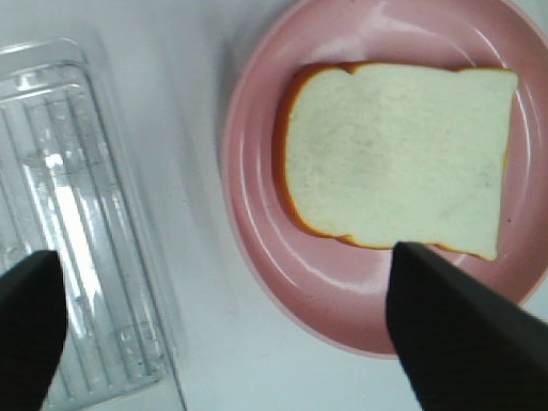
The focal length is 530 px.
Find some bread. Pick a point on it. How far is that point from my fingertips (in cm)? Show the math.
Where the fingertips would meet: pixel (223, 282), depth ≈ 12.1 cm
Bread: pixel (390, 151), depth ≈ 28.4 cm
Forward = object depth − fingertip depth = 28.4 − 12.1 = 16.3 cm
Right of the fingertips ≈ 9.0 cm
Down from the fingertips ≈ -2.8 cm
Distance = √(forward² + right² + down²) = √(16.3² + 9.0² + (-2.8)²) = 18.8 cm
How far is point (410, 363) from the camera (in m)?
0.109
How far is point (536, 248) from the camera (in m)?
0.310
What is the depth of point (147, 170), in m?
0.287
